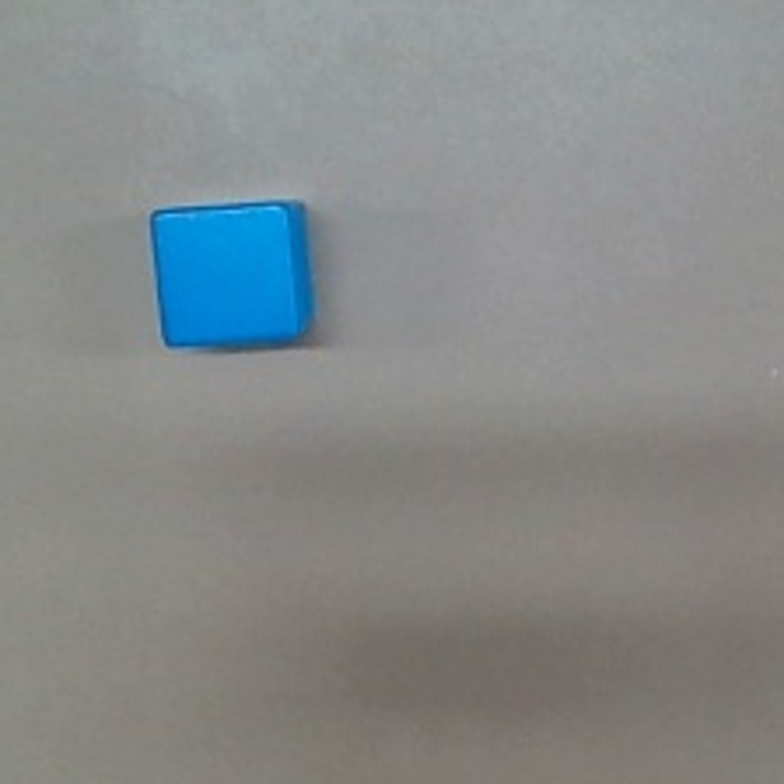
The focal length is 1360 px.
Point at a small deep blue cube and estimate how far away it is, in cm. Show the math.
Pixel: (229, 260)
Endpoints: (158, 281), (308, 270)
Span in pixels = √((308 - 158)² + (281 - 270)²) = 150 px
True span ≈ 5.4 cm
Depth = focal length · true span / span in pixels = 1360 · 5.4 / 150 = 49.0 cm
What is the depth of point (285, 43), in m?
0.517
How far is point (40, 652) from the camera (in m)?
0.565
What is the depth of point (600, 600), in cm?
55.9
